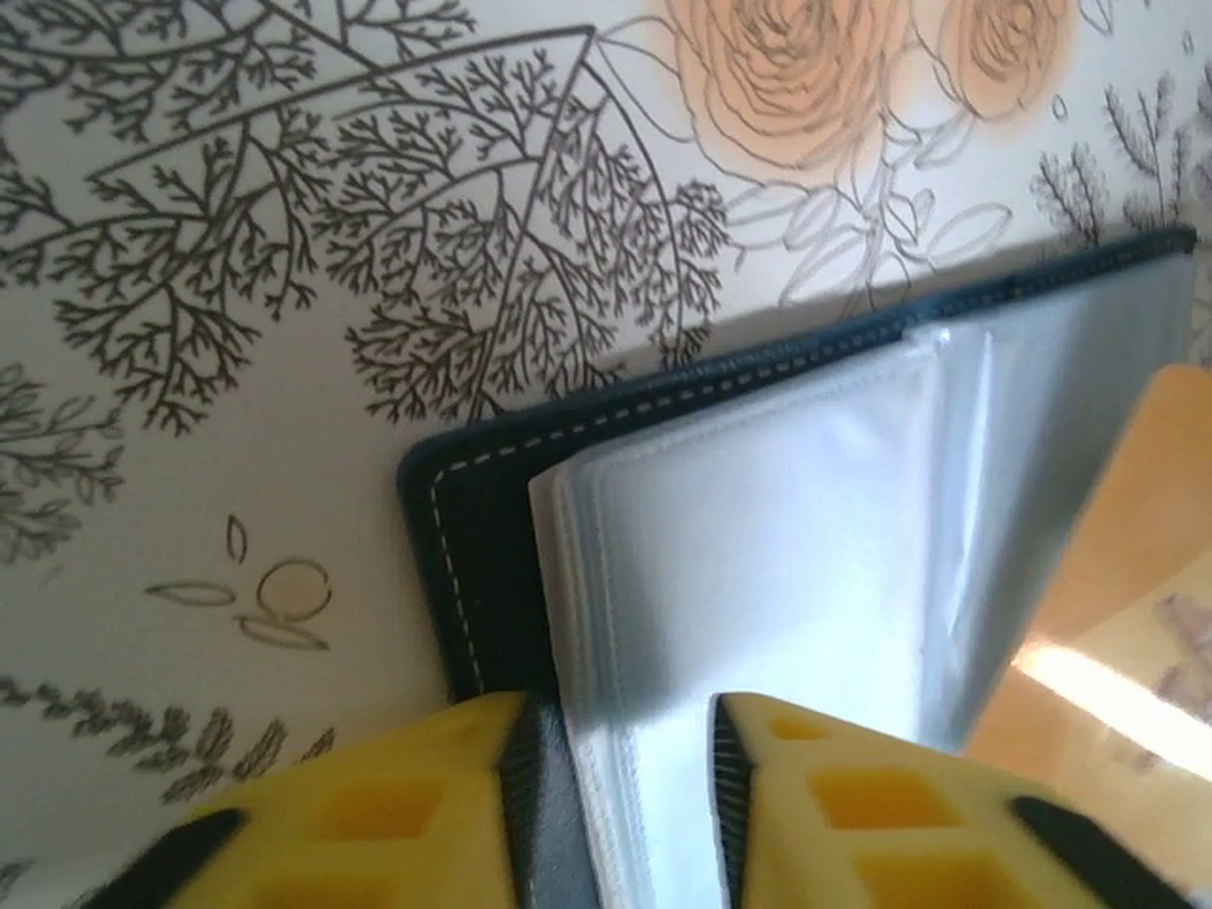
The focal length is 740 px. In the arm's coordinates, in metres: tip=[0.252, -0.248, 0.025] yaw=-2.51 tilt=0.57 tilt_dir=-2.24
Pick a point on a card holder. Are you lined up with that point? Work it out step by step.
Card holder: at (483, 550)
Where the gripper would land: (617, 716)
Offset right in the picture ~ -0.014 m
Offset up in the picture ~ 0.025 m
Picture right, in the arm's axes = (cos(yaw), sin(yaw)) = (cos(-2.51), sin(-2.51)) = (-0.807, -0.590)
Picture up, in the arm's axes = (-sin(yaw), cos(yaw)) = (0.590, -0.807)
Move = offset right * picture right + offset up * picture up = -0.014 * (-0.807, -0.590) + 0.025 * (0.590, -0.807) = (0.026, -0.012) m
Goal = tip + move = (0.252, -0.248) + (0.026, -0.012) = (0.278, -0.260) m
Distance to move = sqrt(0.026**2 + (-0.012)**2) = 0.029 m
Lined up (within 0.02 m)? 0.029 >= 0.02, so no
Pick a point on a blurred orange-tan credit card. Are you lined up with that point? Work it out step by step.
Blurred orange-tan credit card: at (1118, 606)
Where the gripper would land: (617, 716)
Offset right in the picture ~ 0.085 m
Offset up in the picture ~ -0.001 m
Picture right, in the arm's axes = (cos(yaw), sin(yaw)) = (cos(-2.51), sin(-2.51)) = (-0.807, -0.590)
Picture up, in the arm's axes = (-sin(yaw), cos(yaw)) = (0.590, -0.807)
Move = offset right * picture right + offset up * picture up = 0.085 * (-0.807, -0.590) + (-0.001) * (0.590, -0.807) = (-0.069, -0.049) m
Goal = tip + move = (0.252, -0.248) + (-0.069, -0.049) = (0.183, -0.297) m
Distance to move = sqrt((-0.069)**2 + (-0.049)**2) = 0.085 m
Lined up (within 0.02 m)? 0.085 >= 0.02, so no
